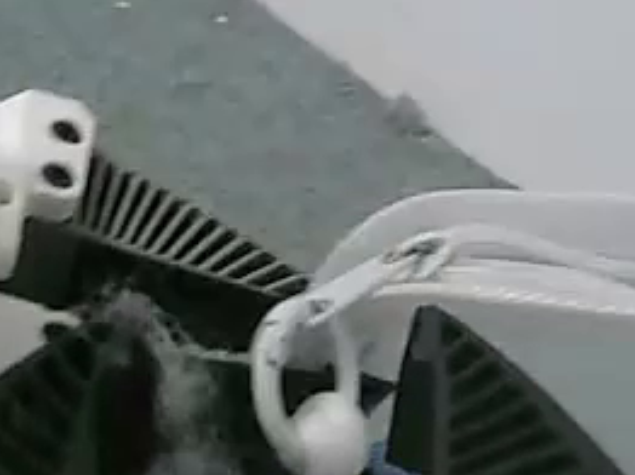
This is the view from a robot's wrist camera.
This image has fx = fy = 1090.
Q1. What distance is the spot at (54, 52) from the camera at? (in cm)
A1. 65.1

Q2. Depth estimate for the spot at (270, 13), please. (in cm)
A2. 77.6

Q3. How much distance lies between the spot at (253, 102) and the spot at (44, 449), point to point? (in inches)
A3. 22.5

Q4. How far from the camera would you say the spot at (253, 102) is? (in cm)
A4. 66.6

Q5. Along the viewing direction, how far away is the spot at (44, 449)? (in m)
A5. 0.103

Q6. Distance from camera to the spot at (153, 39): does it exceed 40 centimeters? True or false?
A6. true

